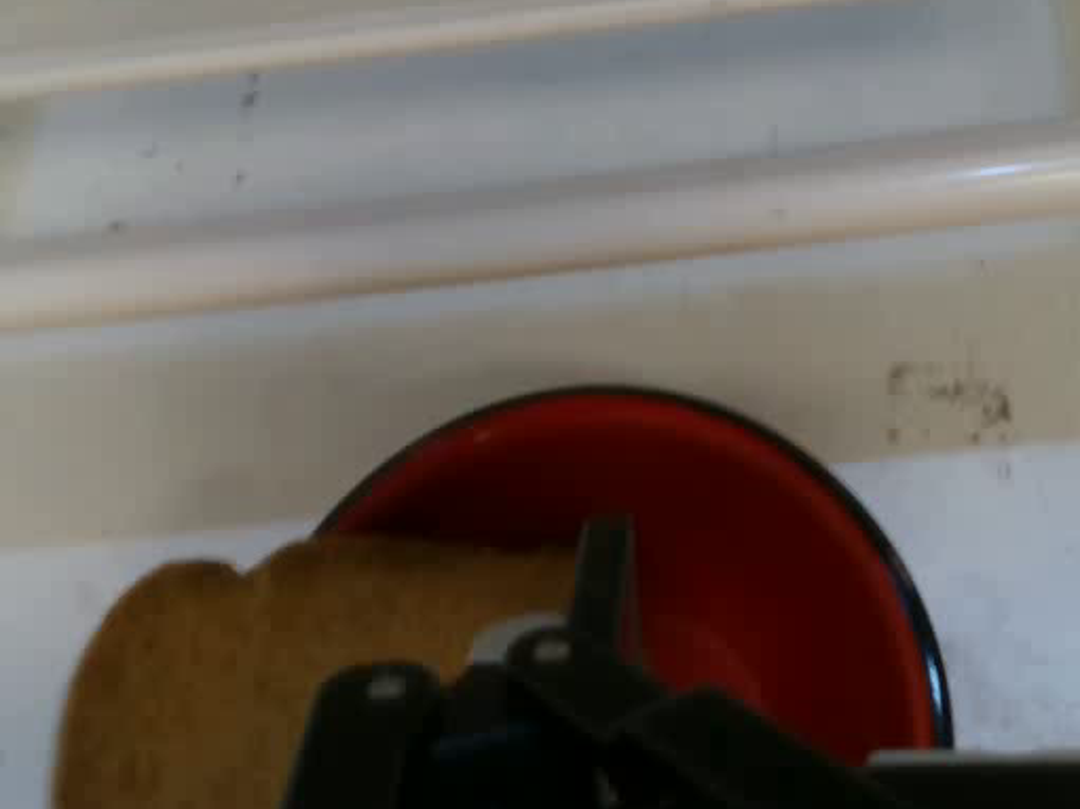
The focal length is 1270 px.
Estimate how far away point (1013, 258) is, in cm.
37.2
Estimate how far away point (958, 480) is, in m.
0.348
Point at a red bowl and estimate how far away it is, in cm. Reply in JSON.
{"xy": [776, 596], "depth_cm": 31.8}
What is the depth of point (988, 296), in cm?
36.8
